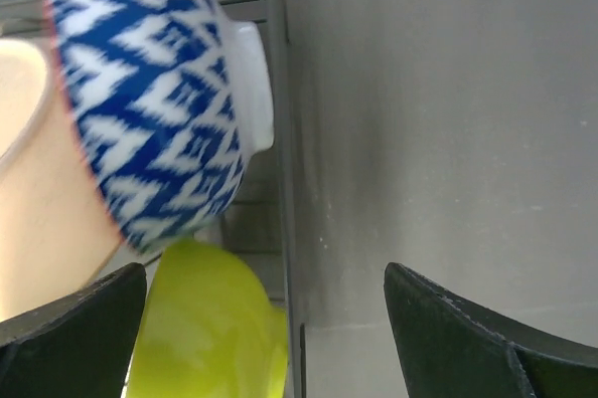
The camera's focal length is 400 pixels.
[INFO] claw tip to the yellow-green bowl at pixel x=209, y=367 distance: 4cm
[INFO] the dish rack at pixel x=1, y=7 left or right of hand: left
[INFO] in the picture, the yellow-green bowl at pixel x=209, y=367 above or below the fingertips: below
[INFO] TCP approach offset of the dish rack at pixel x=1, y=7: 18cm
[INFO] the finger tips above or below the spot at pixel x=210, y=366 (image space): above
